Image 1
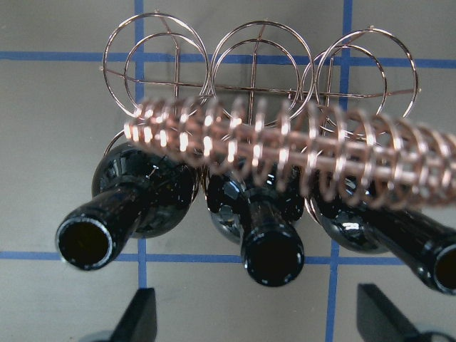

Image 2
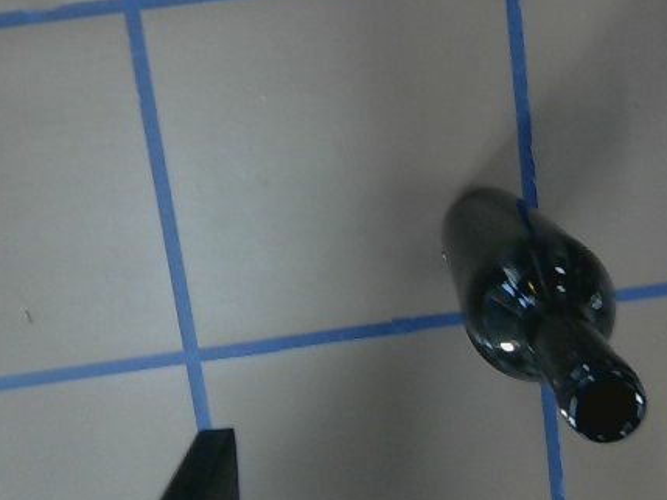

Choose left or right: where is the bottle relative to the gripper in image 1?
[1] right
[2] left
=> 2
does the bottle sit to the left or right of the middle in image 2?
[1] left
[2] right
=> 2
